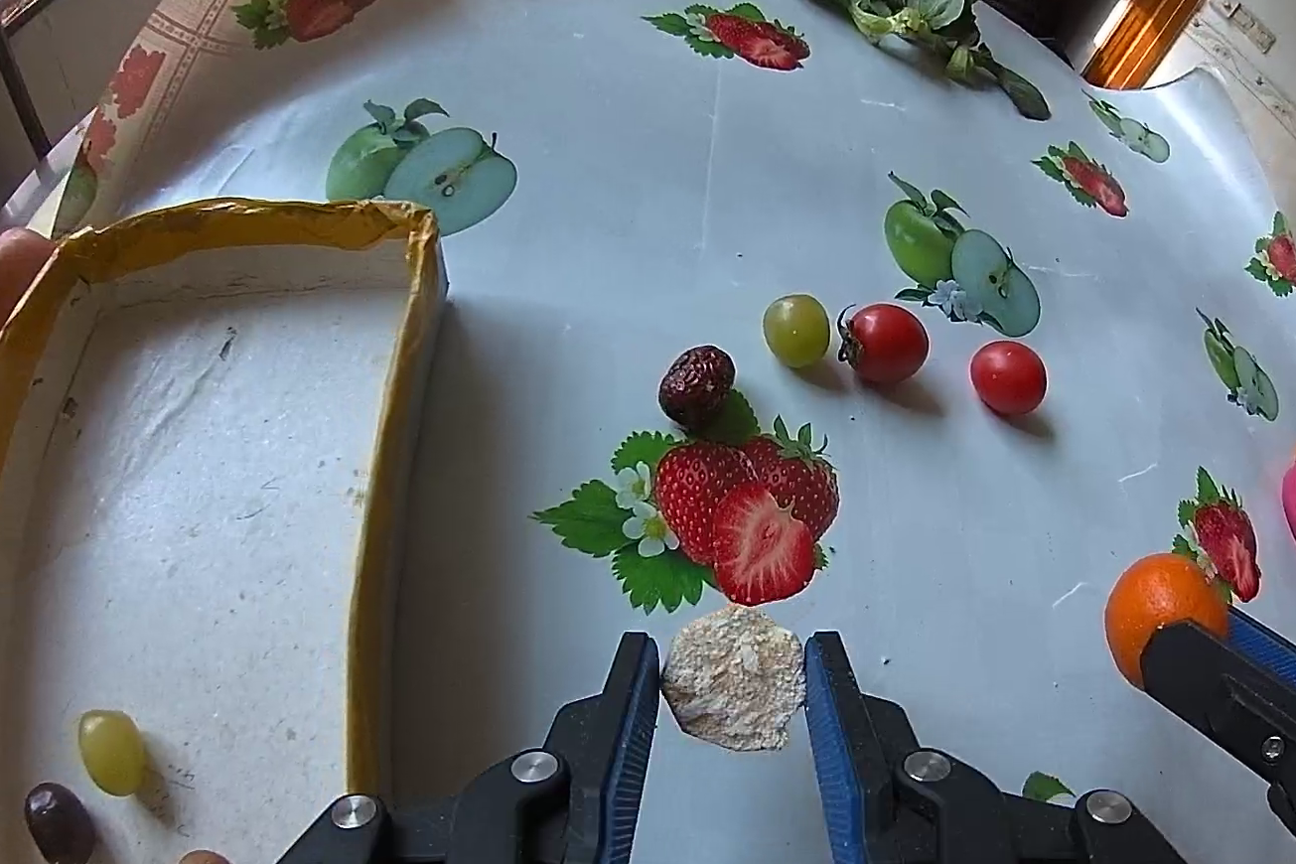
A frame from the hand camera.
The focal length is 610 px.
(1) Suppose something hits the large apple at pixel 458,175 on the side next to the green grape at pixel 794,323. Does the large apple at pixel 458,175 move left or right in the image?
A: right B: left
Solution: B
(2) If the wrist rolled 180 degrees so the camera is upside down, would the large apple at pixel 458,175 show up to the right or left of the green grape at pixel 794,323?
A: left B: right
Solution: B
